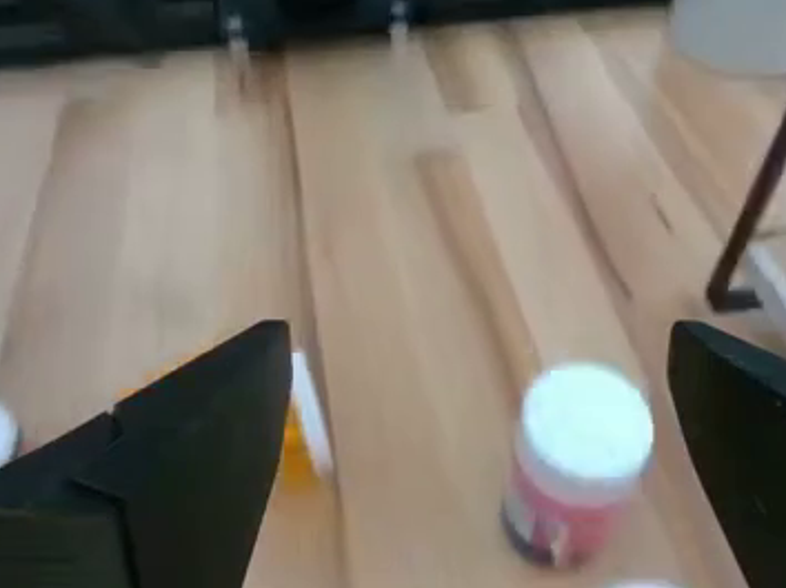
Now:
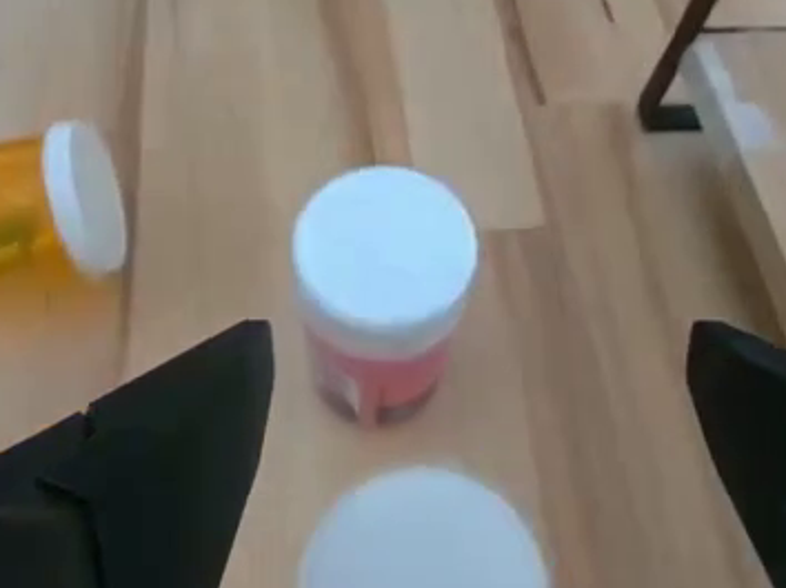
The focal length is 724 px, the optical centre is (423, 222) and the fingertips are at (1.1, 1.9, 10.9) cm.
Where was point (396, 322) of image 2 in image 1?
[603, 477]
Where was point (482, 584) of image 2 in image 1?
out of view
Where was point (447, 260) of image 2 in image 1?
[630, 433]
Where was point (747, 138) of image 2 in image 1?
out of view
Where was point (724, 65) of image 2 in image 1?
[774, 260]
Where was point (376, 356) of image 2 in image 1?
[583, 505]
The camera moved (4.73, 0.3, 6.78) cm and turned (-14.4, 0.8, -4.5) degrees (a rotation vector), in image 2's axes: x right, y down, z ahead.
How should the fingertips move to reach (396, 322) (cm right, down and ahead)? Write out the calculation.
Same point in image 1: (603, 477)
Lens distortion: small
Corrected for the turn = (603, 477) rotated by (14.4, -0.8, 4.5) degrees = (570, 297)
Disparity in x = 570 - 396 = 174 px
Pixels from centre = 570 - 423 = 147 px
Depth = (focal length * move right - pixels from centre * move ahead) / disparity = (724 * 4.73 - 147 * 6.78) / 174 = (3424.52 - 996.66) / 174 = 2427.86 / 174 = 14.0 cm
Right of the camera = (x - centre x) * depth / focal length = (396 - 423) * 14.0 / 724 = -0.5 cm
Down from the camera = (y - centre y) * depth / focal length = (322 - 222) * 14.0 / 724 = 1.9 cm
Offset = (right, down, depth) - fingertips = (-0.5, 1.9, 14.0) - (1.1, 1.9, 10.9) = (-1.6, 0.0, 3.1) cm
Would the fingertips close on that exact spot? no
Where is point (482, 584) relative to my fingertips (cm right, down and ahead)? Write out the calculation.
Same point in image 1: out of view, so can't triangulate
Depth by eye ≈ 12.8 cm
Right of the camera = (x - centre x) * depth / focal length = (482 - 423) * 12.8 / 724 = 1.0 cm
Down from the camera = (y - centre y) * depth / focal length = (584 - 222) * 12.8 / 724 = 6.4 cm
Offset = (right, down, depth) - fingertips = (1.0, 6.4, 12.8) - (1.1, 1.9, 10.9) = (-0.1, 4.5, 1.9) cm
Would the fingertips close on that exact spot? no
